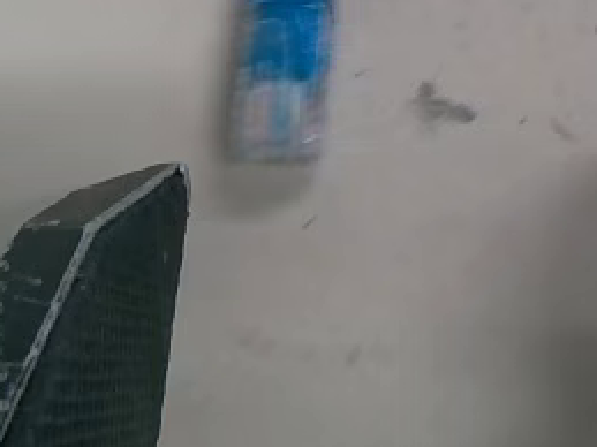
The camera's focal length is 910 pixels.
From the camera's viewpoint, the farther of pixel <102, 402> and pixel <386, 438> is pixel <386, 438>.
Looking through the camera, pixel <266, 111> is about 0.111m away.
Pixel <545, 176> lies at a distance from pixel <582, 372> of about 0.024m.
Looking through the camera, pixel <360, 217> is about 0.112m away.
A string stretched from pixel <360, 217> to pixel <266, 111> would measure 0.017m.
